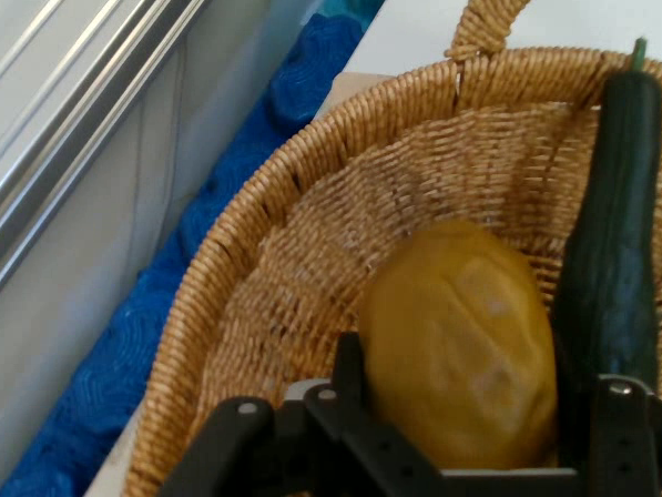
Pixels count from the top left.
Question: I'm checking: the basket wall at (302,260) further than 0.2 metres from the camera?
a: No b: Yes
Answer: b

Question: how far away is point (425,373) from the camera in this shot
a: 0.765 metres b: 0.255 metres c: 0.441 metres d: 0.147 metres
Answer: d

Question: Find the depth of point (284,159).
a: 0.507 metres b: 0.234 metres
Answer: b

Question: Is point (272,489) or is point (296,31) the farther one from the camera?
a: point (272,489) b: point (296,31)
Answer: b

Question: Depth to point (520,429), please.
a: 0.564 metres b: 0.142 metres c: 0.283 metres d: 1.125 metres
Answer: b

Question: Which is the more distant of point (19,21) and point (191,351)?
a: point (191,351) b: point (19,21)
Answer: b

